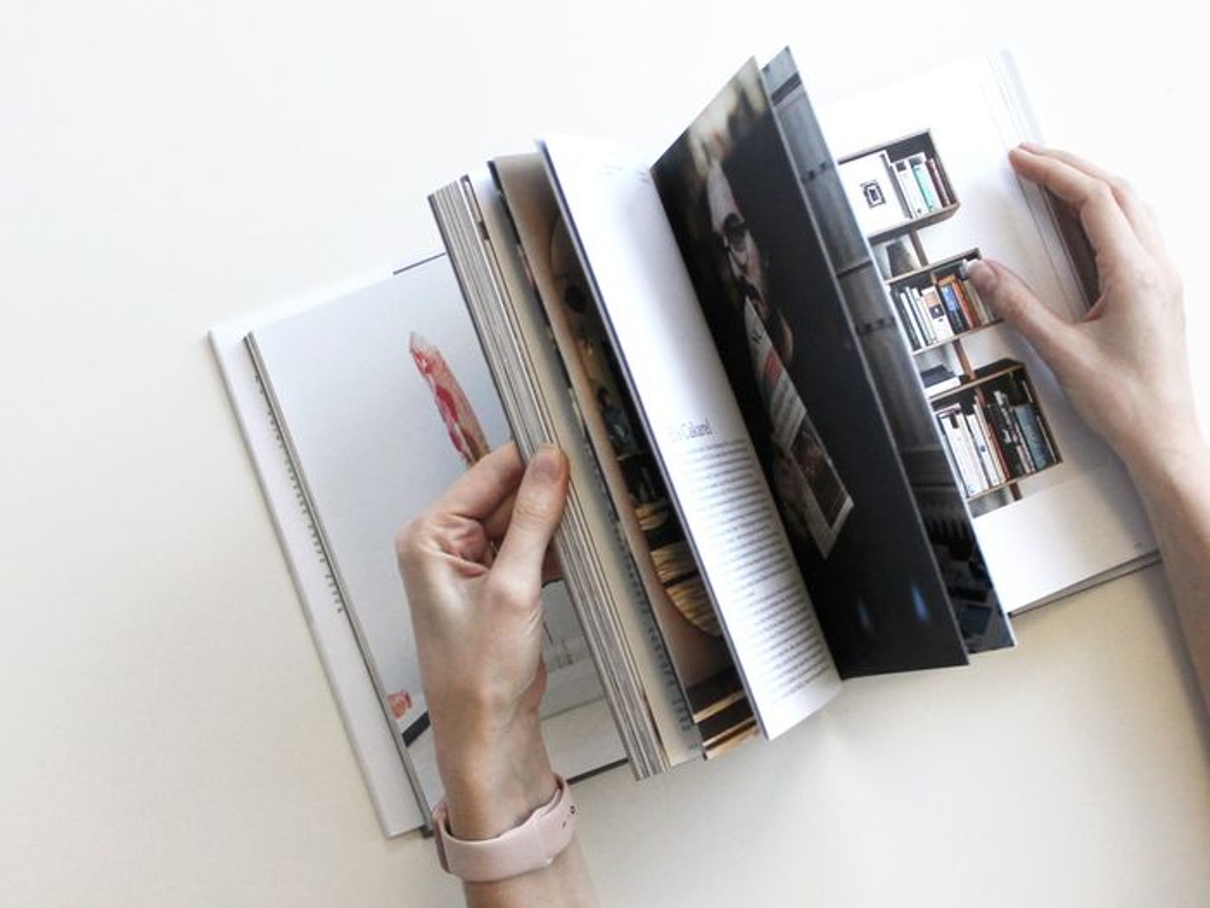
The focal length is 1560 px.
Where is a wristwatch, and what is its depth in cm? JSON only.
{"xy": [510, 843], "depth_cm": 70.2}
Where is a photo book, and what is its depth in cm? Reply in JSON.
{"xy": [702, 419], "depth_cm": 68.5}
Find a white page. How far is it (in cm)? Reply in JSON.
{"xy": [694, 428], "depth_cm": 67.6}
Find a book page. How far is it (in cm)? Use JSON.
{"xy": [802, 384], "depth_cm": 68.4}
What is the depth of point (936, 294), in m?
0.77
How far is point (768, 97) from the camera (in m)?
0.64
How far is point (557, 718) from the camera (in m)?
0.78
